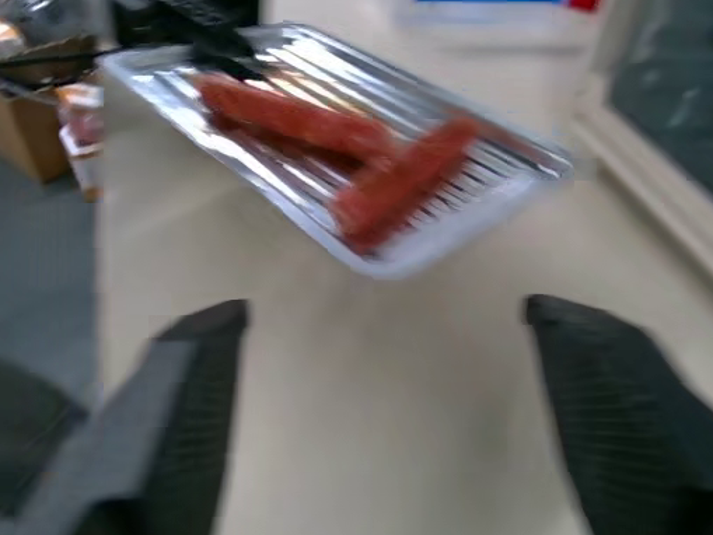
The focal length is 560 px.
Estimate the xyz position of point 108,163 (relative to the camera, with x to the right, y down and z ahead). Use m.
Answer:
(-0.154, -0.065, 0.345)

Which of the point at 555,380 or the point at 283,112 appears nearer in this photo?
the point at 555,380

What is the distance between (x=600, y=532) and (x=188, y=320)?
0.218ft

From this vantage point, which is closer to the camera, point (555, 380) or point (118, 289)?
point (555, 380)

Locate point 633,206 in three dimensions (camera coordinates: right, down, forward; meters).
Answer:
(0.181, -0.040, 0.356)

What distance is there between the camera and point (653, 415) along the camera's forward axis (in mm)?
64

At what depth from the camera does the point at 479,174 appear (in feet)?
0.788

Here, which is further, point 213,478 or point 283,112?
point 283,112

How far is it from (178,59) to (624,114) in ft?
0.898

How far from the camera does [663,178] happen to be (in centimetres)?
30.7

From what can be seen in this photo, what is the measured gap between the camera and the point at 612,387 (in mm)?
69

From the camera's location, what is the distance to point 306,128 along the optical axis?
0.254 metres

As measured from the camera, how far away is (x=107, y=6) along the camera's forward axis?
12.82 inches

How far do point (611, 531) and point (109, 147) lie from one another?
361 millimetres

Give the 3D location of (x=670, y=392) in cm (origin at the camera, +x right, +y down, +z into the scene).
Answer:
(3.8, 1.5, 6.6)

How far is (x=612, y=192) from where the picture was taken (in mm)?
367

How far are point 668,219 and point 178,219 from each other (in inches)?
10.86

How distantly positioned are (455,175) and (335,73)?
0.125 metres

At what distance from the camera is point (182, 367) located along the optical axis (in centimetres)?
7.1

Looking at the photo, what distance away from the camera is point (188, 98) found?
0.289 meters

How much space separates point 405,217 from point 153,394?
155mm
